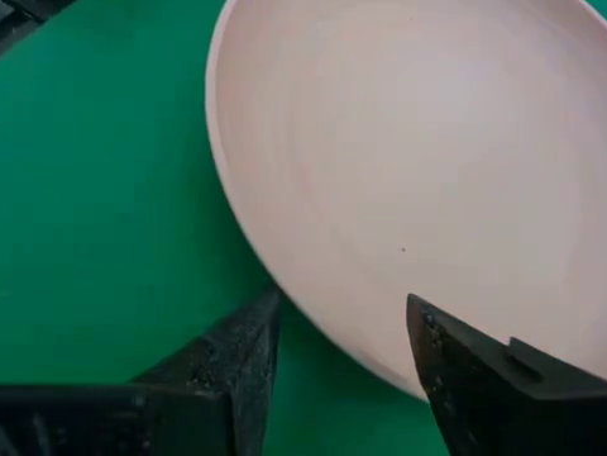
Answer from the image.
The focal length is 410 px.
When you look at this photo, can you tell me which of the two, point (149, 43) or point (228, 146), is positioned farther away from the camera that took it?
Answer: point (149, 43)
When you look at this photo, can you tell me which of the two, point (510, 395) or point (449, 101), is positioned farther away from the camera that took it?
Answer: point (449, 101)
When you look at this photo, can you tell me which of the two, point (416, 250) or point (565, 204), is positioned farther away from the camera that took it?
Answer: point (565, 204)
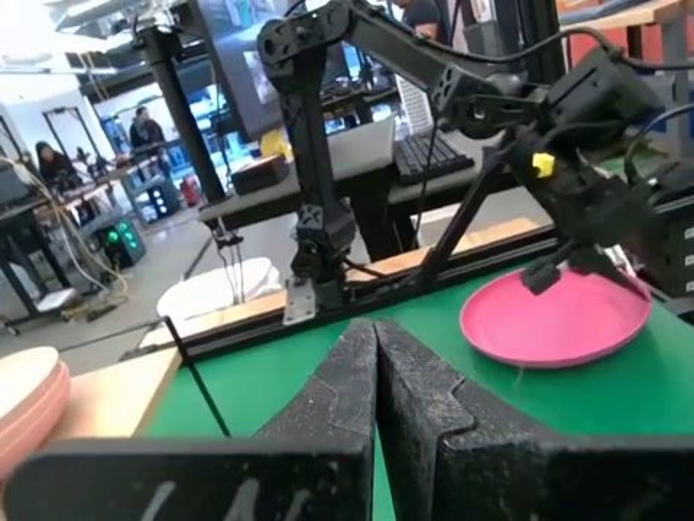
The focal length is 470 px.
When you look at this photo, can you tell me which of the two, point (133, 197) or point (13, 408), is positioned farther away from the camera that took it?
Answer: point (133, 197)
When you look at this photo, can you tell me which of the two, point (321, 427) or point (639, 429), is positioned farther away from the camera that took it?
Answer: point (639, 429)
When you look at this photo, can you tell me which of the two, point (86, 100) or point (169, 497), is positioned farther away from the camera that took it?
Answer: point (86, 100)
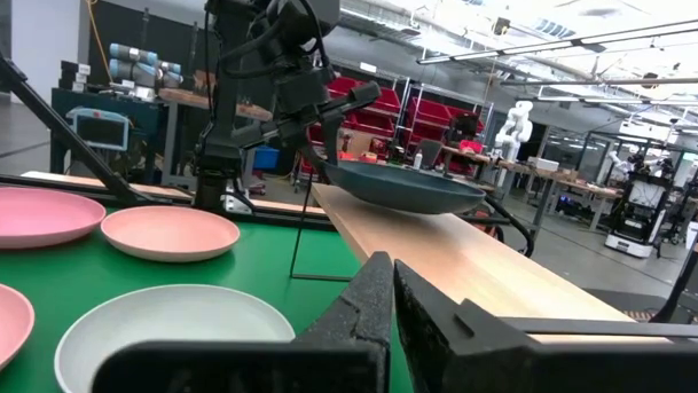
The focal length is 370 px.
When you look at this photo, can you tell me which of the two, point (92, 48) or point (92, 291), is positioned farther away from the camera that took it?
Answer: point (92, 48)
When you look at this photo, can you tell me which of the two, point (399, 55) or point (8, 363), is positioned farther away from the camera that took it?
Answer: point (399, 55)
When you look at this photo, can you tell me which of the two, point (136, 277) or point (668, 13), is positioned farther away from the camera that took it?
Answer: point (668, 13)
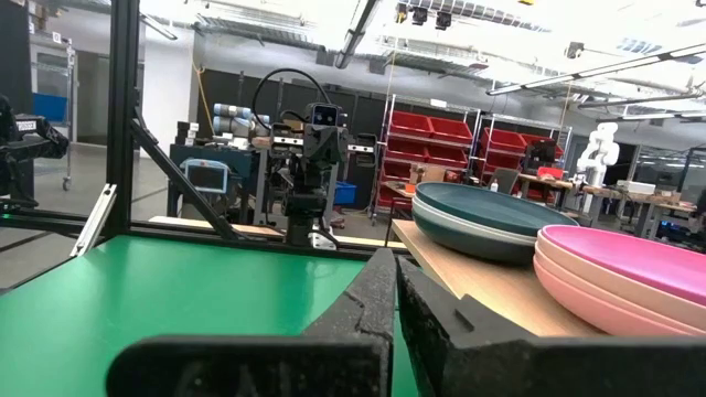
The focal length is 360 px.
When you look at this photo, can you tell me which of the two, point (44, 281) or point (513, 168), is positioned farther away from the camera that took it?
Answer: point (513, 168)
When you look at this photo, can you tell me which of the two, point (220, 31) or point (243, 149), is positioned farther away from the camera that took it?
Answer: point (220, 31)
